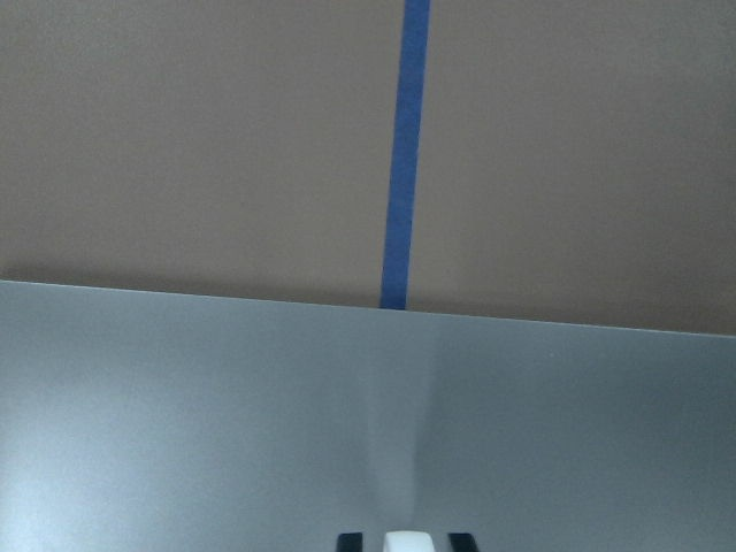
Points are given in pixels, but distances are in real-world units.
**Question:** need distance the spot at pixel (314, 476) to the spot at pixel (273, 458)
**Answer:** 16 mm

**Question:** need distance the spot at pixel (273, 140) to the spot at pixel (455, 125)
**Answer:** 74 mm

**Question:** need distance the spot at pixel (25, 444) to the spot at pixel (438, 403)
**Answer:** 146 mm

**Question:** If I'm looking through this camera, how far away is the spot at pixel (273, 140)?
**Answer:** 214 mm

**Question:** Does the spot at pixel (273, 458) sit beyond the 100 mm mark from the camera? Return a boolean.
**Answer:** true

